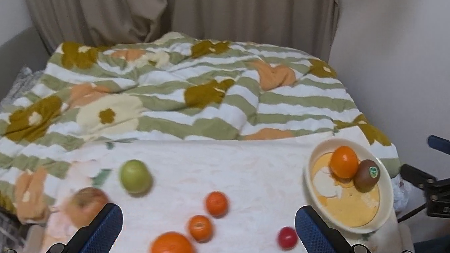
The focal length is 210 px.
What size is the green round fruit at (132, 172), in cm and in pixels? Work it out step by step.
Actual size ≈ 5.6 cm
Edge pixels: (126, 161), (143, 193)
Apparent size = √((143 − 126)² + (193 − 161)²) = 36 px
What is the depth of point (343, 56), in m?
0.983
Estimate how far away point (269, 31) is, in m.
1.210
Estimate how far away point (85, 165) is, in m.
0.356
